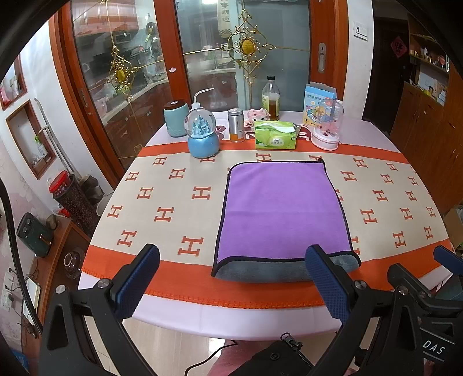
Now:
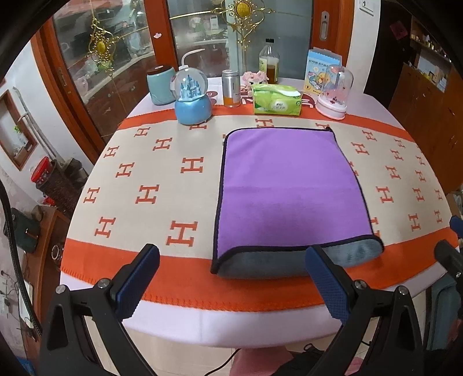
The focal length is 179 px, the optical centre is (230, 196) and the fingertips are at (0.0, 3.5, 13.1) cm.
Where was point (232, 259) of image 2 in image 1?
[227, 266]
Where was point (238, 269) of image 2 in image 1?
[232, 274]
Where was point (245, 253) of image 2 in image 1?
[239, 262]
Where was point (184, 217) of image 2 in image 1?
[193, 234]
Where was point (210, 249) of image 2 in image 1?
[212, 258]
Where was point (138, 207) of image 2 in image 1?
[156, 224]
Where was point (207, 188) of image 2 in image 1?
[213, 212]
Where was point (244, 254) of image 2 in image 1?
[238, 262]
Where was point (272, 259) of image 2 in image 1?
[261, 267]
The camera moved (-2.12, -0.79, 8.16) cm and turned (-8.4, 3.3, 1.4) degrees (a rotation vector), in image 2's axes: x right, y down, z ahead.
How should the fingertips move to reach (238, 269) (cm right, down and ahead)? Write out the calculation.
Same point in image 1: (232, 274)
Lens distortion: small
Corrected for the turn = (232, 274) rotated by (8.4, -3.3, -1.4) degrees = (223, 245)
Disparity in y = 245 − 269 = -24 px
Pixels from centre = 245 − 196 = 49 px
Depth = (focal length × move down − pixels from centre × move ahead) ÷ disparity = (179 × (-0.79) − 49 × 8.16) ÷ (-24) = (-141.41 − 399.84) ÷ (-24) = -541.25 ÷ (-24) = 22.6 cm
Right of the camera ≈ 1.2 cm
Down from the camera ≈ 9.8 cm
From the fingertips = (right, down, depth) − fingertips = (1.2, 9.8, 22.6) − (0.0, 3.5, 13.1) = (1.2, 6.3, 9.5) cm
Is that point where the fingertips would close? no
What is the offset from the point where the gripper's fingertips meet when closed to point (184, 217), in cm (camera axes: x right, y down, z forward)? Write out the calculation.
Same point in image 1: (193, 234)
Lens distortion: small
Corrected for the turn = (193, 234) rotated by (8.4, -3.3, -1.4) degrees = (184, 209)
Disparity in y = 209 − 217 = -8 px, too small to triangulate
Estimated depth ≈ 30.0 cm
Right of the camera ≈ -8.0 cm
Down from the camera ≈ 3.7 cm
From the fingertips = (right, down, depth) − fingertips = (-8.0, 3.7, 30.0) − (0.0, 3.5, 13.1) = (-8.0, 0.2, 16.9) cm
Is that point where the fingertips would close? no
